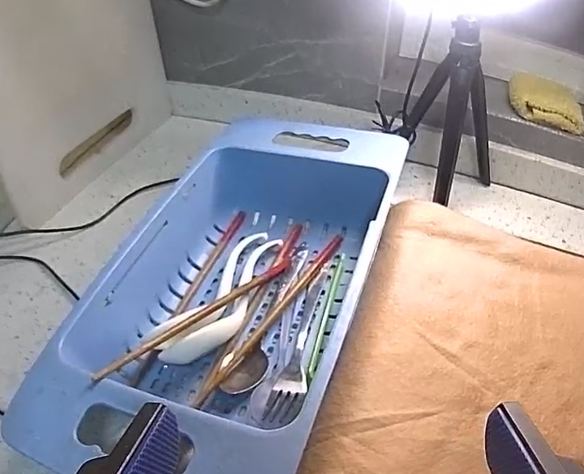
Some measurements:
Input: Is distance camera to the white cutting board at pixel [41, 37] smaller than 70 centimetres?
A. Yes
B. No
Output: A. Yes
